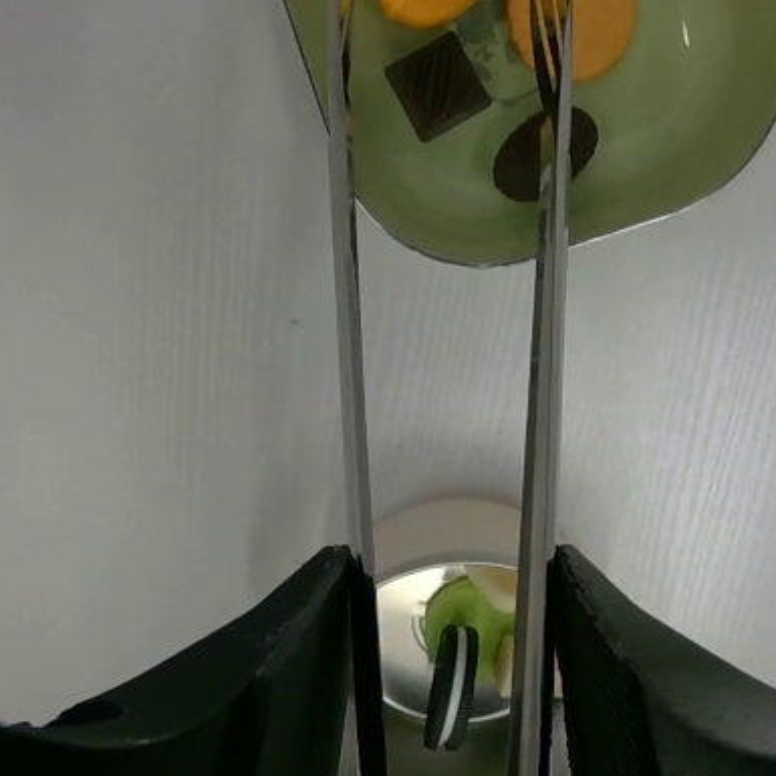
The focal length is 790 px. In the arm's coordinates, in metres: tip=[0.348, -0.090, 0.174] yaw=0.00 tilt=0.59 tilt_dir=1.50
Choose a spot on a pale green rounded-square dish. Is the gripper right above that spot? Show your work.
Pale green rounded-square dish: at (686, 109)
Spot straight below the gripper: (436, 400)
Gap right in the picture ≈ 0.085 m
Gap up in the picture ≈ 0.100 m
Picture right, in the arm's axes = (cos(yaw), sin(yaw)) = (cos(0.00), sin(0.00)) = (1.000, 0.000)
Picture up, in the arm's axes = (-sin(yaw), cos(yaw)) = (0.000, 1.000)
Move = gap right × picture right + gap up × picture up = 0.085 × (1.000, 0.000) + 0.100 × (0.000, 1.000) = (0.085, 0.100) m
New position = tip + move = (0.348, -0.090) + (0.085, 0.100) = (0.433, 0.010) m
Length of the move = √(0.085² + 0.100²) = 0.131 m
Lined up (within 0.02 m)? 0.131 ≥ 0.02, so no
